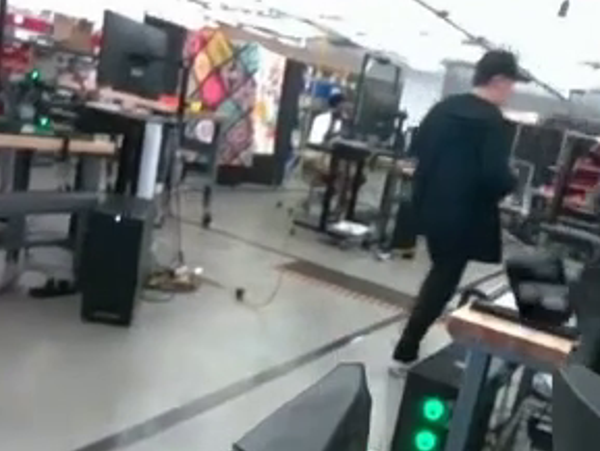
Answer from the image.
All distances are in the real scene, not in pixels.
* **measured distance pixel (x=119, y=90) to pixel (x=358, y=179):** 2.269 m
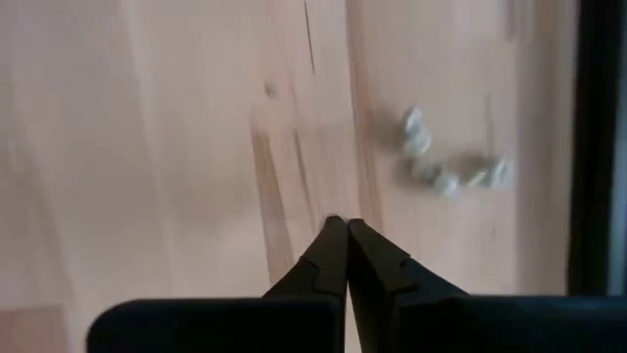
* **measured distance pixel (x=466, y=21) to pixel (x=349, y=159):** 0.074 m
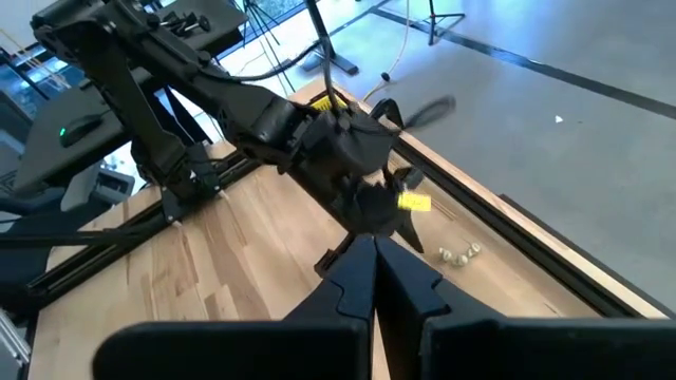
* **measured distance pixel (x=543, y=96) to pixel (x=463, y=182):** 1.551 m
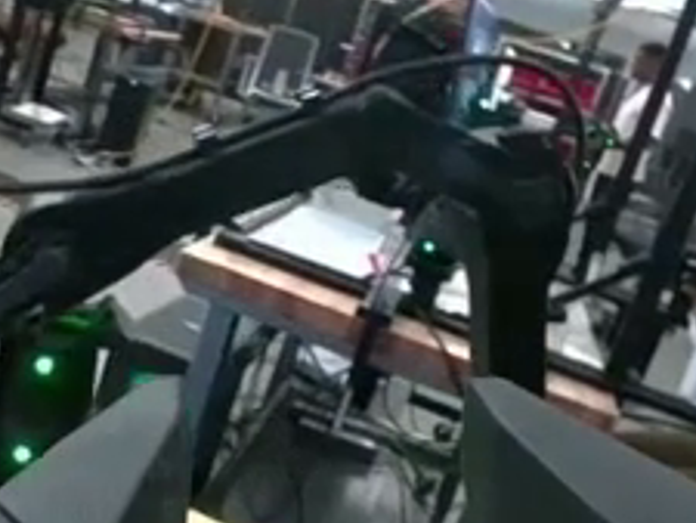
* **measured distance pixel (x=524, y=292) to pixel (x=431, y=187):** 0.082 m
